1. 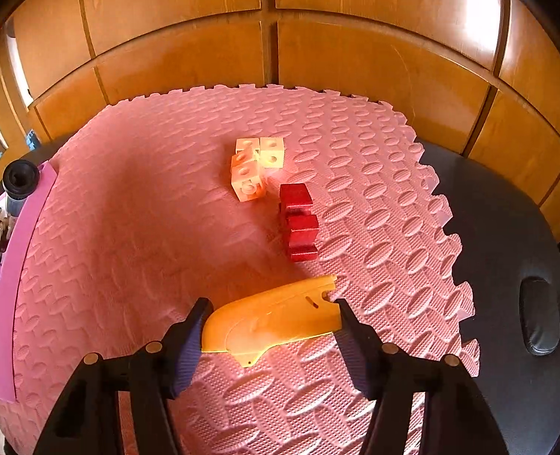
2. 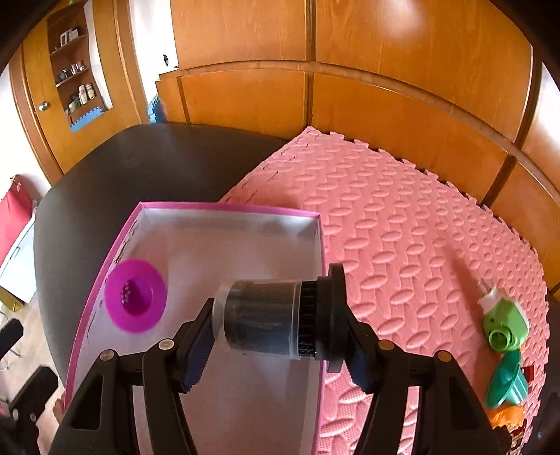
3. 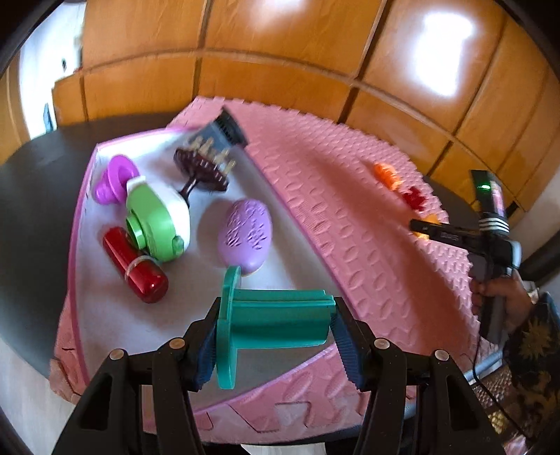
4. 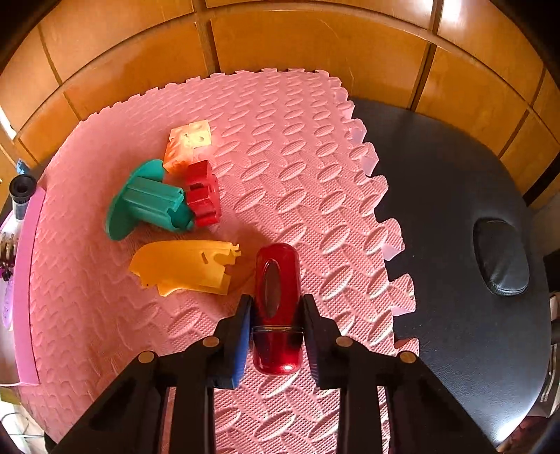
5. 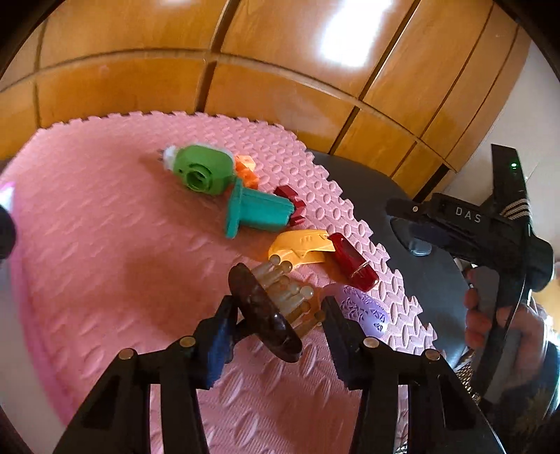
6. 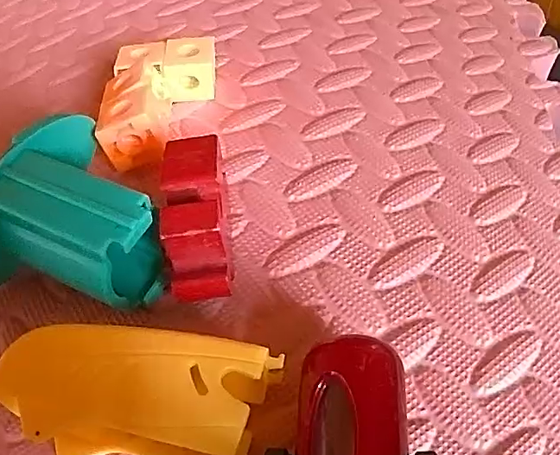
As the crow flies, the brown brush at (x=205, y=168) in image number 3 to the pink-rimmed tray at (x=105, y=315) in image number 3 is 5.7 inches.
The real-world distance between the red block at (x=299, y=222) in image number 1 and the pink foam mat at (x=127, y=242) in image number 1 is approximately 5.0 inches.
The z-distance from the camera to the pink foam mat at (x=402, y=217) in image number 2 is 8.8 inches.
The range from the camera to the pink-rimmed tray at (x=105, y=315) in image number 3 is 4.6 inches.
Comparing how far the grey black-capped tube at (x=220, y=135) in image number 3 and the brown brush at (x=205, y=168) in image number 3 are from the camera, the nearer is the brown brush.
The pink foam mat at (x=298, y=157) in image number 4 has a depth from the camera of 7.1 inches.
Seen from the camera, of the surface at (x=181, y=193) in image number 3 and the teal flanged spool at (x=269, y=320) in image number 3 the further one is the surface at (x=181, y=193) in image number 3.
